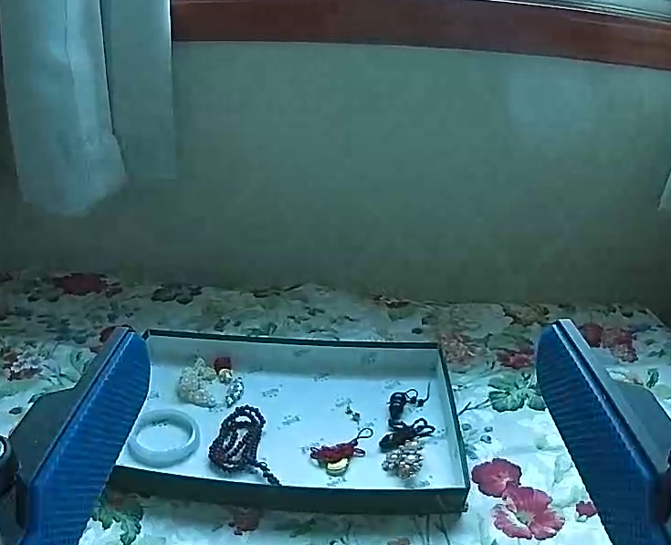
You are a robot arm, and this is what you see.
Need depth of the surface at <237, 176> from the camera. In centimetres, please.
About 79.0 cm from the camera.
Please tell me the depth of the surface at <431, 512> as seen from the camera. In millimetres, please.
Depth: 440 mm.
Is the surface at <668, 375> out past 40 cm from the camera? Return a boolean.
True
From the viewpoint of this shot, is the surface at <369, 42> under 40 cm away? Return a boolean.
False
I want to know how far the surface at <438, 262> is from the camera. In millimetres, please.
That's 830 mm.
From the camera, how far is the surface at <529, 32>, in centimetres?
The camera is 67.5 cm from the surface at <529, 32>.
